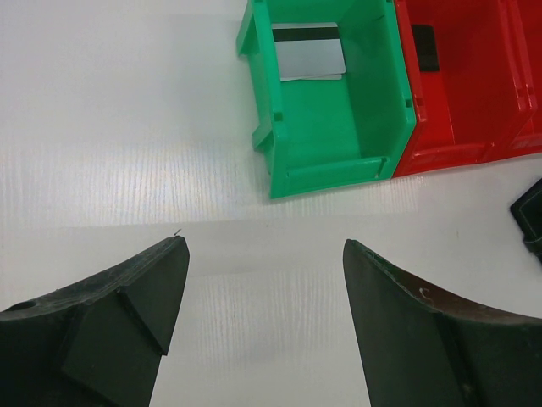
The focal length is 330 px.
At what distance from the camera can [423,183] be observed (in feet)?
1.162

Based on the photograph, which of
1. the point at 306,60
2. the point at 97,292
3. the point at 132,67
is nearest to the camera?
the point at 97,292

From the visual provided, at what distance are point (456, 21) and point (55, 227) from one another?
1.403 feet

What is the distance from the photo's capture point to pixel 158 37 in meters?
0.298

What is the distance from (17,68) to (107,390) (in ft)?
0.984

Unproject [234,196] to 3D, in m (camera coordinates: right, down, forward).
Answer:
(-0.034, -0.008, 0.305)

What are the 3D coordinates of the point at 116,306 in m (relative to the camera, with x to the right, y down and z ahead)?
(-0.039, 0.026, 0.084)

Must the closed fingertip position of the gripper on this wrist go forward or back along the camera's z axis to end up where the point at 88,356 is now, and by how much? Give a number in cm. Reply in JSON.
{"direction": "back", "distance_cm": 7.8}

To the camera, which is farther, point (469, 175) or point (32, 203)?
point (469, 175)

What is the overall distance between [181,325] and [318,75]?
26.6cm

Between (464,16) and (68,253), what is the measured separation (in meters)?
0.432

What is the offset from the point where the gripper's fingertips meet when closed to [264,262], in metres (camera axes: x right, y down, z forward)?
(-0.002, 0.037, 0.159)

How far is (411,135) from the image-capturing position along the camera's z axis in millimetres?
272

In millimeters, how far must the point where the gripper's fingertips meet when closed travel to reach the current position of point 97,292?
78

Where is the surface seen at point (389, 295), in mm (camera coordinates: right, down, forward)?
(31, 24, 86)

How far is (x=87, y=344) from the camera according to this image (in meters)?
0.071

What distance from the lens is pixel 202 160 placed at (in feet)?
0.985

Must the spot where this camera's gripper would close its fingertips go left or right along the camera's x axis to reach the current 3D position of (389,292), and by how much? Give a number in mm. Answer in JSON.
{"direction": "right", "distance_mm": 36}

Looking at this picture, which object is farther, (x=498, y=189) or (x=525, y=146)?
(x=498, y=189)

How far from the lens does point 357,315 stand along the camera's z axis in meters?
0.119

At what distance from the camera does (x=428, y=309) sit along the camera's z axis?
0.070 m

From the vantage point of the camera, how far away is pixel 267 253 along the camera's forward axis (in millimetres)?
309

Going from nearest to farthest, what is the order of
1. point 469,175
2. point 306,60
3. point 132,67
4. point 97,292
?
1. point 97,292
2. point 132,67
3. point 306,60
4. point 469,175

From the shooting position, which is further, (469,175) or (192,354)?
(469,175)

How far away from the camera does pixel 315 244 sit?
0.321 metres

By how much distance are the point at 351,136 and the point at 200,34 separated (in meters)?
0.172

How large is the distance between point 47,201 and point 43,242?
3.4 centimetres
